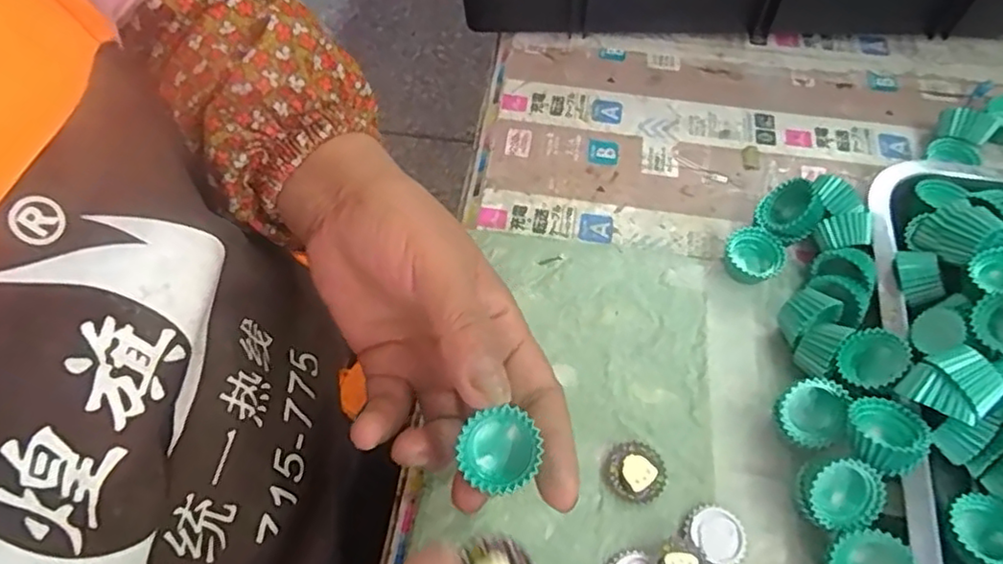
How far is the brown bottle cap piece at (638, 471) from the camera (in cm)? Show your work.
Edge pixels: (601, 471), (665, 471)
True size: about 3.1 cm
Apparent size = 665 - 601 = 64 px
Focal length: about 640 px
Depth = focal length * true size / apparent size = 640 * 3.1 / 64 = 31.0 cm
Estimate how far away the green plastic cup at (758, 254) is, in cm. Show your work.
Edge pixels: (723, 254), (786, 254)
True size: about 3.6 cm
Apparent size = 786 - 723 = 63 px
Depth = focal length * true size / apparent size = 640 * 3.6 / 63 = 36.6 cm
